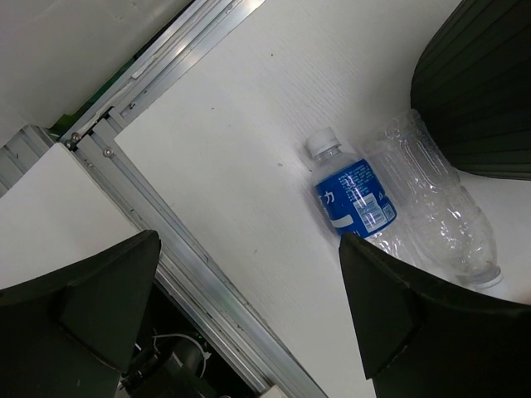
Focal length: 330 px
Q1. What's the forward offset of the bottle at pixel (358,207) from the fingertips along the tool axis? Reply in plain English.
A1. For the fingertips to be even with the bottle at pixel (358,207), the arm must advance 0.113 metres.

Q2. Relative to where the hand is now, is the bottle at pixel (358,207) left or right? Reply in plain English.
A2. To reach the bottle at pixel (358,207), the hand has to go right.

